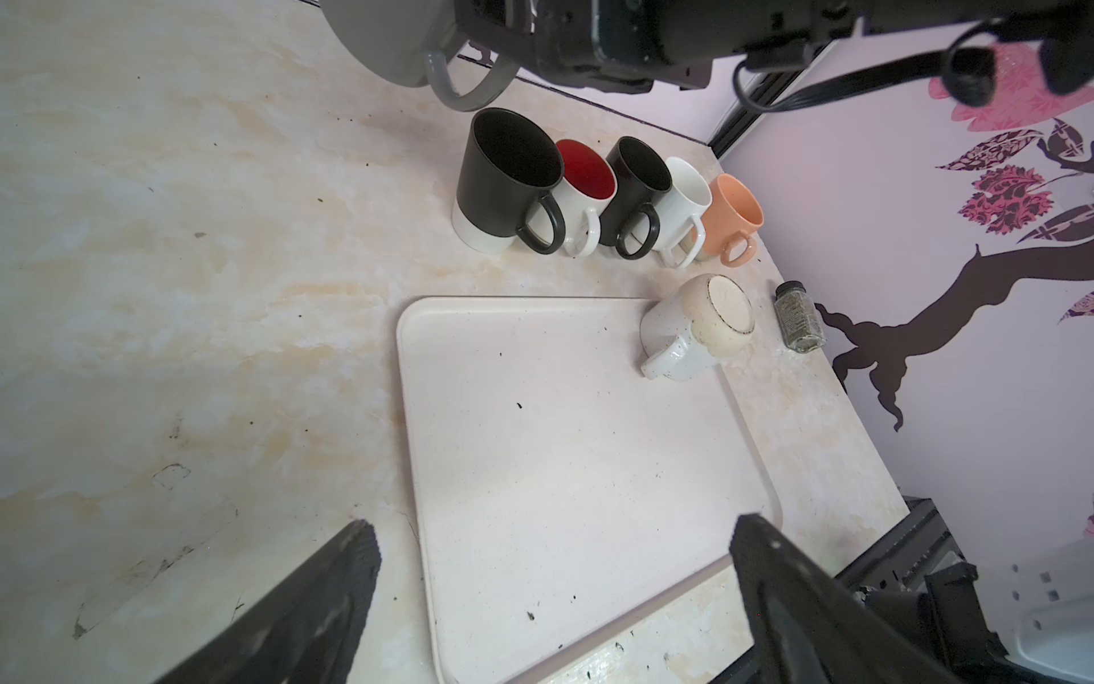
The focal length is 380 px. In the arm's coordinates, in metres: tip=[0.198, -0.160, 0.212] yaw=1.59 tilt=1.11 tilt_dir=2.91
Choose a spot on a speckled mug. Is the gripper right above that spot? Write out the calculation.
Speckled mug: at (699, 323)
Spot straight below the gripper: (409, 577)
Gap right in the picture: about 0.231 m
Gap up in the picture: about 0.203 m
Picture right, in the arm's axes = (cos(yaw), sin(yaw)) = (cos(1.59), sin(1.59)) = (-0.019, 1.000)
Picture up, in the arm's axes = (-sin(yaw), cos(yaw)) = (-1.000, -0.019)
Move = gap right * picture right + gap up * picture up = 0.231 * (-0.019, 1.000) + 0.203 * (-1.000, -0.019) = (-0.207, 0.227) m
Target = tip + move = (0.198, -0.160) + (-0.207, 0.227) = (-0.009, 0.067) m
Distance to move = sqrt((-0.207)^2 + 0.227^2) = 0.307 m
Lined up (within 0.02 m)? 0.307 >= 0.02, so no
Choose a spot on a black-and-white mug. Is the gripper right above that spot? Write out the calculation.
Black-and-white mug: at (502, 183)
Spot straight below the gripper: (409, 577)
Gap right in the picture: about 0.010 m
Gap up in the picture: about 0.256 m
Picture right, in the arm's axes = (cos(yaw), sin(yaw)) = (cos(1.59), sin(1.59)) = (-0.019, 1.000)
Picture up, in the arm's axes = (-sin(yaw), cos(yaw)) = (-1.000, -0.019)
Move = gap right * picture right + gap up * picture up = 0.010 * (-0.019, 1.000) + 0.256 * (-1.000, -0.019) = (-0.256, 0.005) m
Target = tip + move = (0.198, -0.160) + (-0.256, 0.005) = (-0.058, -0.155) m
Distance to move = sqrt((-0.256)^2 + 0.005^2) = 0.256 m
Lined up (within 0.02 m)? 0.256 >= 0.02, so no
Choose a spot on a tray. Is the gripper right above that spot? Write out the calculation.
Tray: at (534, 474)
Spot straight below the gripper: (409, 577)
Gap right in the picture: about 0.086 m
Gap up in the picture: about 0.068 m
Picture right, in the arm's axes = (cos(yaw), sin(yaw)) = (cos(1.59), sin(1.59)) = (-0.019, 1.000)
Picture up, in the arm's axes = (-sin(yaw), cos(yaw)) = (-1.000, -0.019)
Move = gap right * picture right + gap up * picture up = 0.086 * (-0.019, 1.000) + 0.068 * (-1.000, -0.019) = (-0.070, 0.085) m
Target = tip + move = (0.198, -0.160) + (-0.070, 0.085) = (0.128, -0.075) m
Distance to move = sqrt((-0.070)^2 + 0.085^2) = 0.110 m
Lined up (within 0.02 m)? 0.110 >= 0.02, so no
